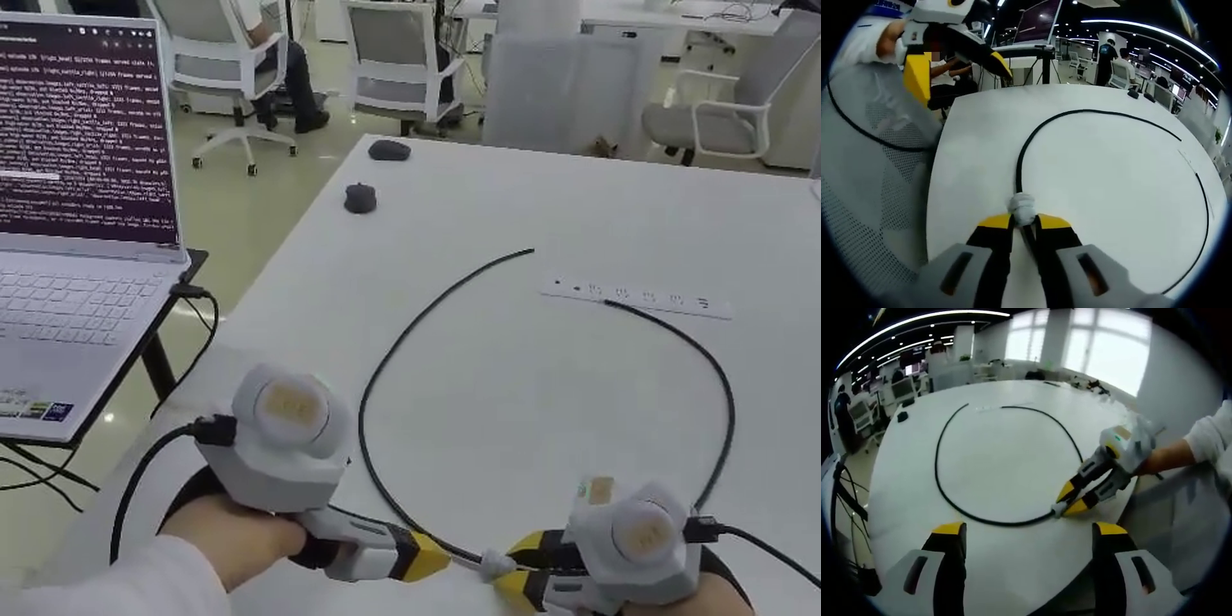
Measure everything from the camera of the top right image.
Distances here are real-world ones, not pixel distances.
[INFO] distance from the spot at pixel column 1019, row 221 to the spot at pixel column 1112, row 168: 14.9 centimeters
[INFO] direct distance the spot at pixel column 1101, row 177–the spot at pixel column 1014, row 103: 26.1 centimeters
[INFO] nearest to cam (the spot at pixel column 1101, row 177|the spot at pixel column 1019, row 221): The spot at pixel column 1019, row 221
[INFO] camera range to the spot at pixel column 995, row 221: 9.2 centimeters
